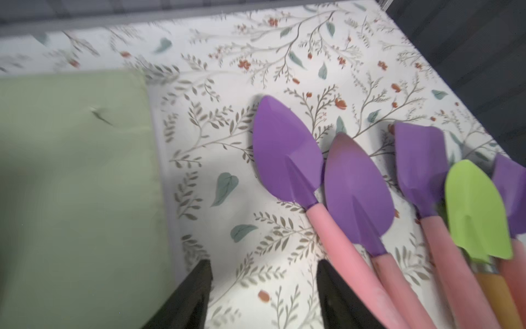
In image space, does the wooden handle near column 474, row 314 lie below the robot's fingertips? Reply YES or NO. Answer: YES.
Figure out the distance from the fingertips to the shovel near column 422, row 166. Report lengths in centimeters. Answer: 21.3 cm.
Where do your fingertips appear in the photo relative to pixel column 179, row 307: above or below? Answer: Above.
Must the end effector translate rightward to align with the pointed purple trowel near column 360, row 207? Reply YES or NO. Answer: YES.
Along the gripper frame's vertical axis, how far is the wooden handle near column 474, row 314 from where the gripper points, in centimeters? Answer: Down: 7.7 cm.
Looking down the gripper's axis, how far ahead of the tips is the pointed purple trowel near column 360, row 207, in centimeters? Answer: 7.7 cm.
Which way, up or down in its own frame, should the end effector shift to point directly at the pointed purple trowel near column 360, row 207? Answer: Down.
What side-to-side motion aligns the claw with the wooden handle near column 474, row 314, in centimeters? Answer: Right: 16.7 cm.
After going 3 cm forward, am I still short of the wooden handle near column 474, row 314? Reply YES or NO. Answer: NO.
